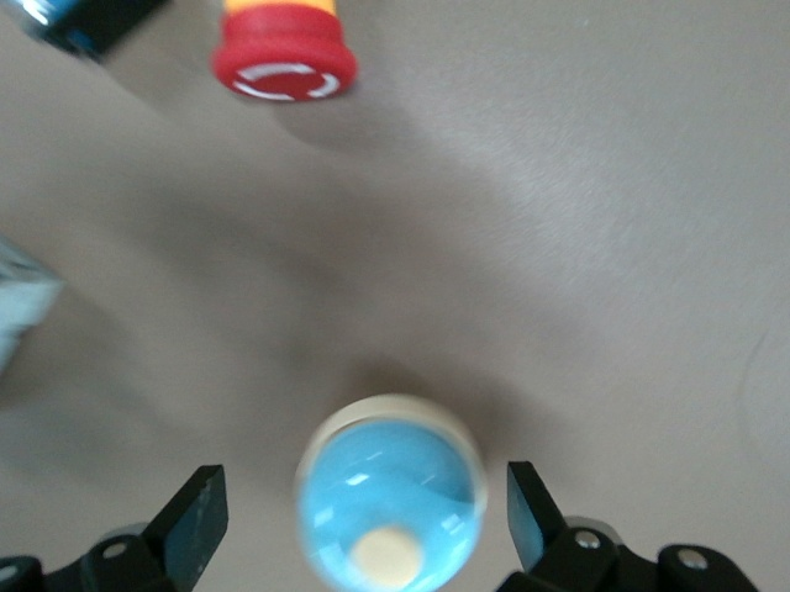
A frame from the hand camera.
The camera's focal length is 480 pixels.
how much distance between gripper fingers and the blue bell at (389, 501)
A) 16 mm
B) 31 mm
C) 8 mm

B) 31 mm

